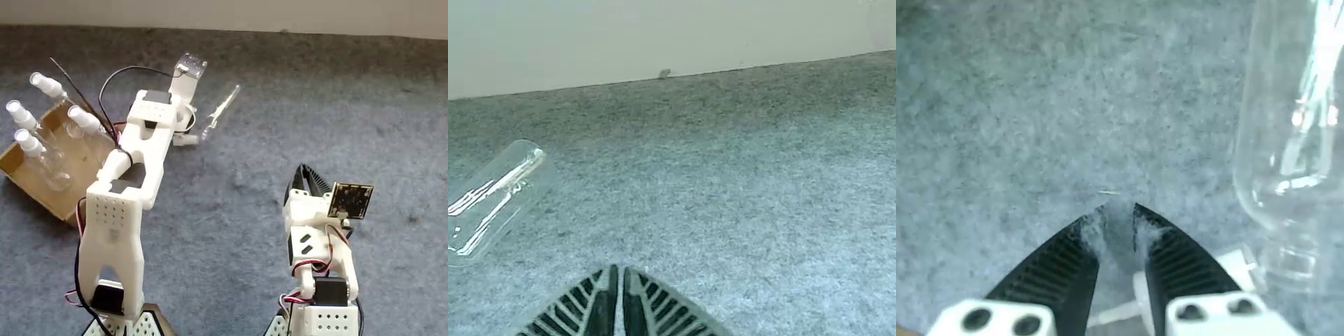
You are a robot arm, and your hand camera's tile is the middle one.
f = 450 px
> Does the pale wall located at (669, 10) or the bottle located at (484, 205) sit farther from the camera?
pale wall
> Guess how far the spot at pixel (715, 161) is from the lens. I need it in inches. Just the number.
13.2
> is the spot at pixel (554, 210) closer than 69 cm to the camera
yes
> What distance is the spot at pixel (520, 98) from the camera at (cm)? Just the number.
44.3
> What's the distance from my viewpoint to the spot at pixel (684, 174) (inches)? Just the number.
12.9
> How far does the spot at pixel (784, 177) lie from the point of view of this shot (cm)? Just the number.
31.6
